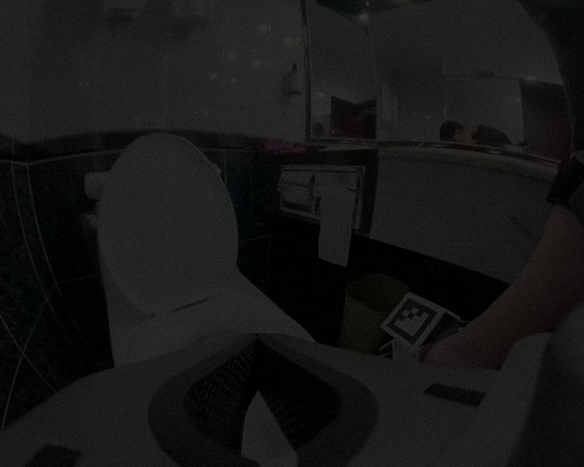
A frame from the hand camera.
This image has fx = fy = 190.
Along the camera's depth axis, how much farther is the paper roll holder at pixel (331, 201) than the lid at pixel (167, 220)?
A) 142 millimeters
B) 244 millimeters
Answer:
A
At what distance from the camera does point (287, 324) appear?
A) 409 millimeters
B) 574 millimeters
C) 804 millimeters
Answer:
A
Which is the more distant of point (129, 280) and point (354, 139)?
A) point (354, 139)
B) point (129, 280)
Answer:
A
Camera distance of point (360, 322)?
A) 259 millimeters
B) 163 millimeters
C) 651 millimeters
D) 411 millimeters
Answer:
C
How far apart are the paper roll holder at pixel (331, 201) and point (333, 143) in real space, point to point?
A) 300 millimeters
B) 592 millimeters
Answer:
B
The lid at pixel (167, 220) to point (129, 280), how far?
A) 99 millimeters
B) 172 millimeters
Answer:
B
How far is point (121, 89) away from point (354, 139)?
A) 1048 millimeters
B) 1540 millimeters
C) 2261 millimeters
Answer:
A
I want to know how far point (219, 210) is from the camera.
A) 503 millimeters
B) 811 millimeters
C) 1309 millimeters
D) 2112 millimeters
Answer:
A
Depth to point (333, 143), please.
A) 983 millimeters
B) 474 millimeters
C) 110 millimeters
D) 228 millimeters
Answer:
A
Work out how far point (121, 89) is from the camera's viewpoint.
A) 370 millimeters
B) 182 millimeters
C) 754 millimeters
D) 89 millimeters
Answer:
A
